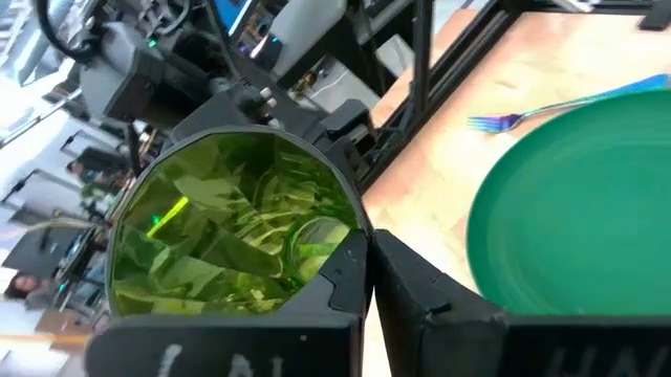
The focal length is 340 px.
closer to viewer point x=295, y=85 vs point x=456, y=157: point x=456, y=157
point x=315, y=28 depth value: 85 cm
d(point x=58, y=268, point x=396, y=192): 435 cm
